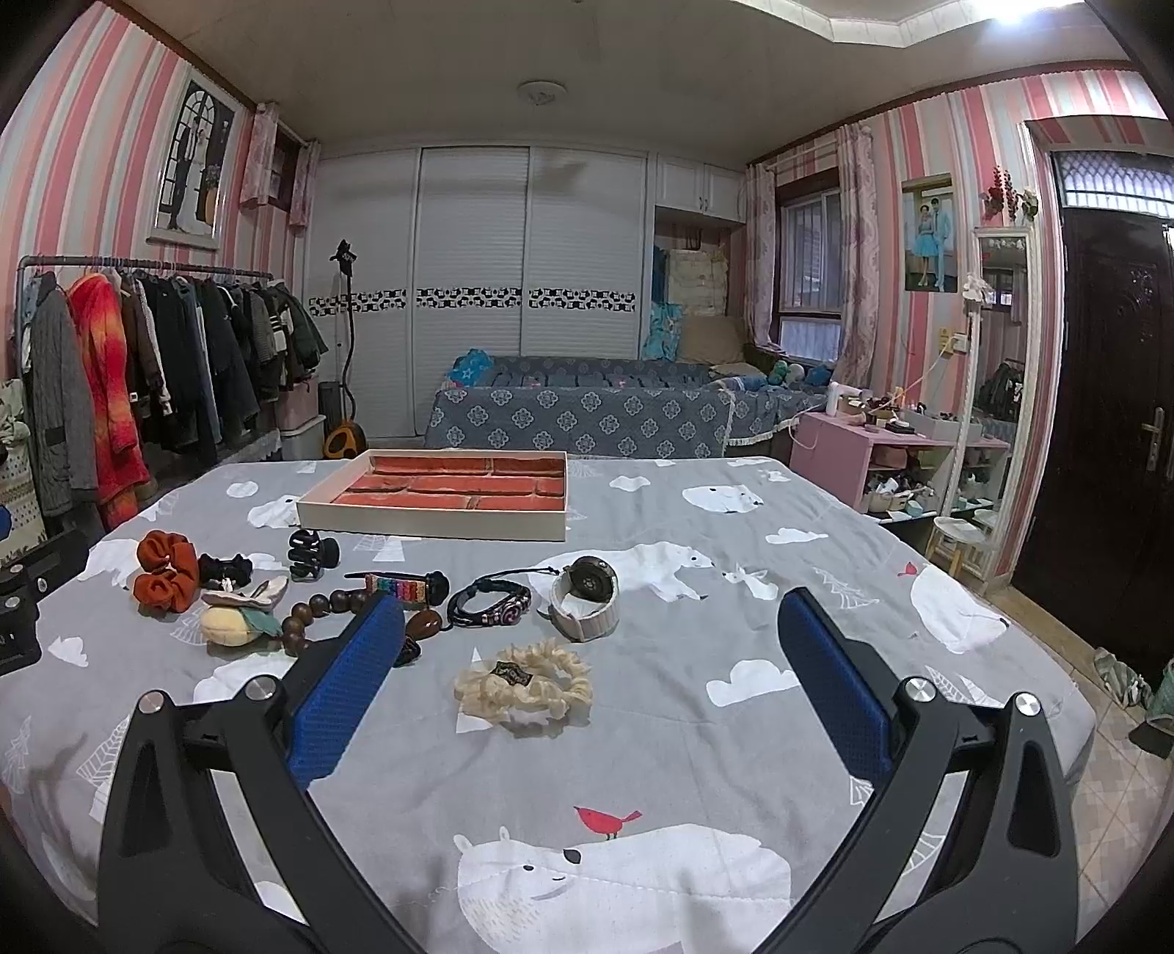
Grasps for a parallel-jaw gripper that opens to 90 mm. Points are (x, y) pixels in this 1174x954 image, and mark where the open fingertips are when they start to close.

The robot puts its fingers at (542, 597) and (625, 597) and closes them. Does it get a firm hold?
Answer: Yes

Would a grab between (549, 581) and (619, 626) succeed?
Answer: Yes

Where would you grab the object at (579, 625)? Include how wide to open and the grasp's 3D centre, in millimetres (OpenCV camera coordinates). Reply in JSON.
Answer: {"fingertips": [[538, 602], [630, 602]], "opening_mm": 74, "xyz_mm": [-2, 111, 357]}

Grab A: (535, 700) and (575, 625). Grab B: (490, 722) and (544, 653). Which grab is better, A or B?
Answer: B

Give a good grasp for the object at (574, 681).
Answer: [[482, 653], [555, 735]]

